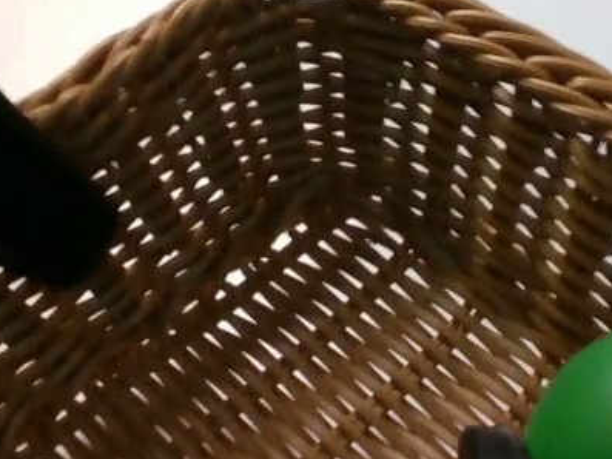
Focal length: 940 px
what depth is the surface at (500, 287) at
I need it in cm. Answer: 29.9
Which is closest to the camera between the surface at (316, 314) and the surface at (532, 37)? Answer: surface at (532, 37)
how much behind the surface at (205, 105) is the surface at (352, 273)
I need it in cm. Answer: 4.9
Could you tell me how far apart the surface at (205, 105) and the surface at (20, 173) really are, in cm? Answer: 7.7
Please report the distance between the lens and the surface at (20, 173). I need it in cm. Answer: 20.9
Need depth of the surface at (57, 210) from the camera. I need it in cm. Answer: 21.8
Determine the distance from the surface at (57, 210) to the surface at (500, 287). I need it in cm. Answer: 14.6
